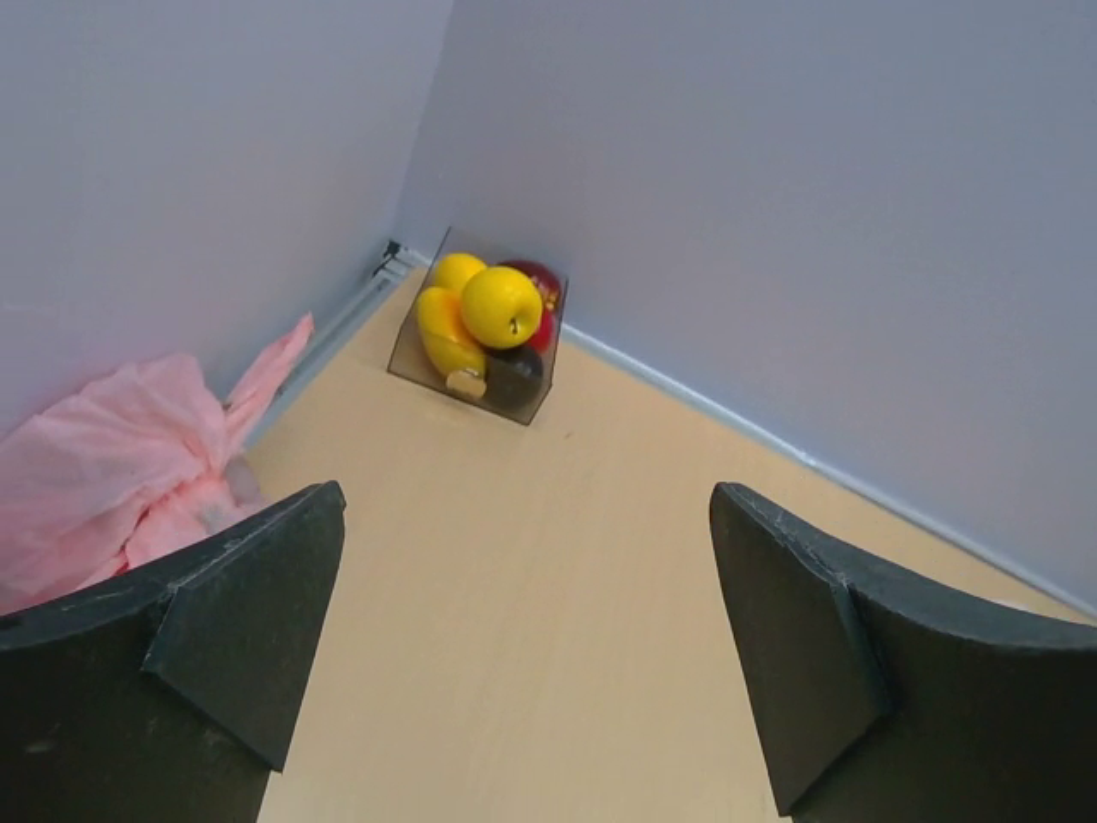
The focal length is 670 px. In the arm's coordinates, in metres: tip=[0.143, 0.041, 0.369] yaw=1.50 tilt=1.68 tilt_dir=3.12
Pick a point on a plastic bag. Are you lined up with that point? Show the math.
Plastic bag: pixel (124, 475)
Where the gripper would land, going straight down: below the image
Error right in the image ≈ -0.149 m
Error up in the image ≈ 0.141 m
Image right, in the arm's axes = (cos(yaw), sin(yaw)) = (cos(1.50), sin(1.50)) = (0.071, 0.997)
Image up, in the arm's axes = (-sin(yaw), cos(yaw)) = (-0.997, 0.071)
Move = error right × image right + error up × image up = -0.149 × (0.071, 0.997) + 0.141 × (-0.997, 0.071) = (-0.151, -0.139) m
New position = tip + move = (0.143, 0.041) + (-0.151, -0.139) = (-0.008, -0.098) m
Distance to move = √((-0.151)² + (-0.139)²) = 0.205 m
Lined up (within 0.02 m)? 0.205 ≥ 0.02, so no
